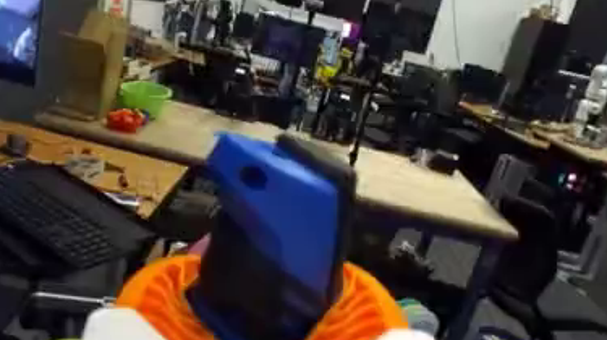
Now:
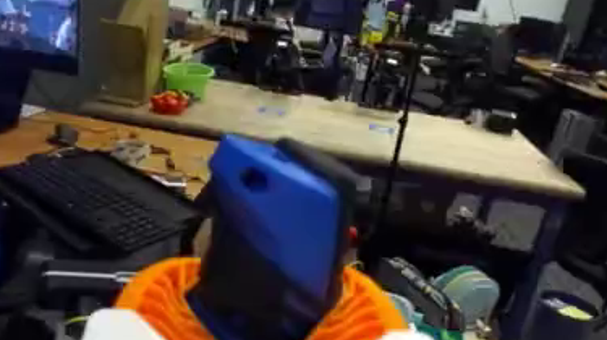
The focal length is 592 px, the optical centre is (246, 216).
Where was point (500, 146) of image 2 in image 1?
[442, 184]
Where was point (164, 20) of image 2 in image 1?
[124, 38]
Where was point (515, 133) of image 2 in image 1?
[456, 173]
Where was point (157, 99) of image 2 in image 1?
[113, 116]
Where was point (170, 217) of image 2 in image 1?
[124, 236]
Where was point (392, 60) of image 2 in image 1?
[344, 95]
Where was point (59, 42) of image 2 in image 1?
[16, 52]
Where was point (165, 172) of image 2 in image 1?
[119, 190]
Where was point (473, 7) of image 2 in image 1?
[422, 51]
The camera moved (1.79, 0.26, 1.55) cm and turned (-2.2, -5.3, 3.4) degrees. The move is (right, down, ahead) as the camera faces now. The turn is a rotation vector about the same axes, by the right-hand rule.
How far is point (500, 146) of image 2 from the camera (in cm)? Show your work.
Match in image 1: (442, 184)
Lens distortion: small
With the camera's turn undone = (442, 184) rotated by (2.2, 5.3, -3.4) degrees = (503, 146)
Disparity in x = 503 − 500 = 3 px, too small to triangulate
Estimated depth ≈ 239.0 cm
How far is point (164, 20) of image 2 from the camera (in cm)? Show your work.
Match in image 1: (124, 38)
Lens distortion: small
With the camera's turn undone = (124, 38) rotated by (2.2, 5.3, -3.4) degrees = (168, 22)
Disparity in x = 168 − 164 = 4 px, too small to triangulate
Estimated depth ≈ 240.0 cm
